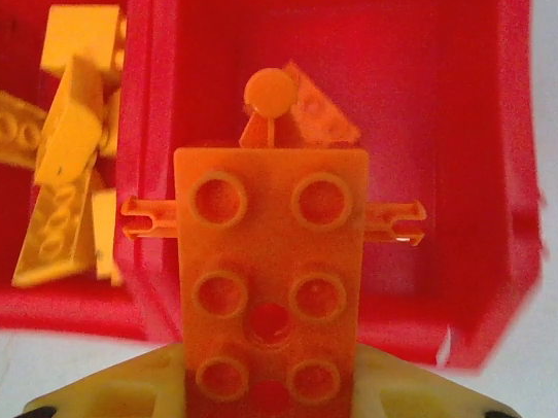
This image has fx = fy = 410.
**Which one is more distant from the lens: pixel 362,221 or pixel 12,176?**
pixel 12,176

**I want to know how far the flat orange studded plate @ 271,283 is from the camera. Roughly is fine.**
~3 inches

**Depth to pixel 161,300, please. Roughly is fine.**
~6 inches

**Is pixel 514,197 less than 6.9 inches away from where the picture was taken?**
yep

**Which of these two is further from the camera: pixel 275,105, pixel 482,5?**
pixel 482,5

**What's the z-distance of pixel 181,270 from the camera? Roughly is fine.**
~3 inches

